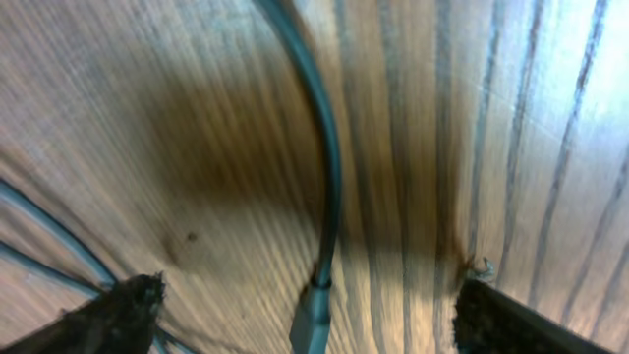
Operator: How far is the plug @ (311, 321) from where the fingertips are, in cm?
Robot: Approx. 2.0cm.
